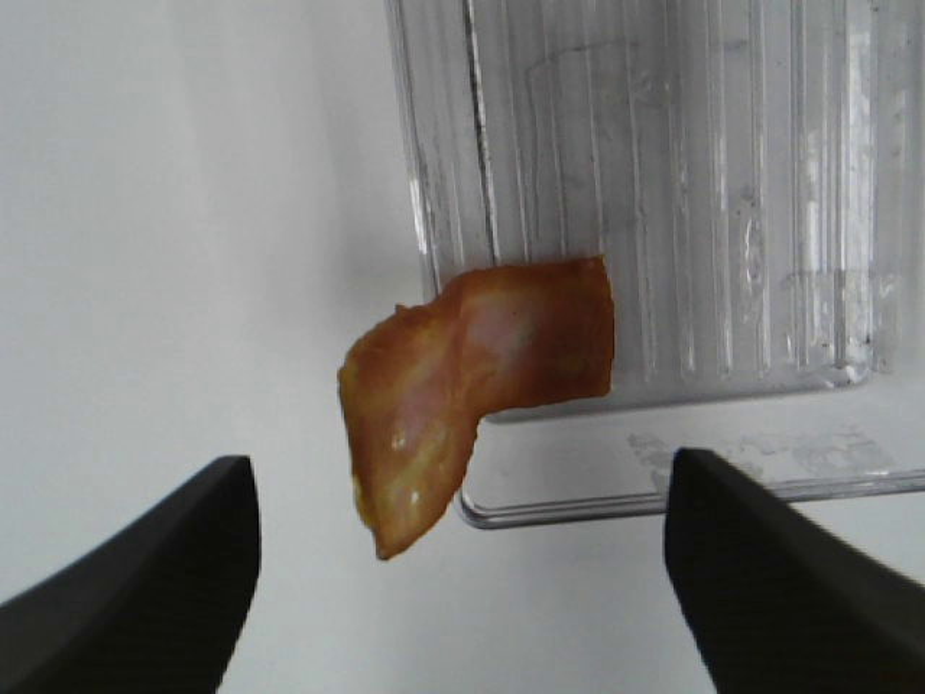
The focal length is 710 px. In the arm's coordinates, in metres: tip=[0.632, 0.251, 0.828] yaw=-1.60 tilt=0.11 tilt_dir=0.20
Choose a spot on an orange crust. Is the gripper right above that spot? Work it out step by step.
Orange crust: pixel (515, 336)
Spot straight below the gripper: (460, 412)
Gap right in the image ≈ 0.015 m
Gap up in the image ≈ 0.002 m
Image right, in the arm's axes = (cos(yaw), sin(yaw)) = (cos(-1.60), sin(-1.60)) = (-0.029, -1.000)
Image up, in the arm's axes = (-sin(yaw), cos(yaw)) = (1.000, -0.029)
Move = gap right × image right + gap up × image up = 0.015 × (-0.029, -1.000) + 0.002 × (1.000, -0.029) = (0.002, -0.015) m
New position = tip + move = (0.632, 0.251) + (0.002, -0.015) = (0.634, 0.236) m
Length of the move = √(0.002² + (-0.015)²) = 0.015 m
Lined up (within 0.02 m)? 0.015 < 0.02, so yes
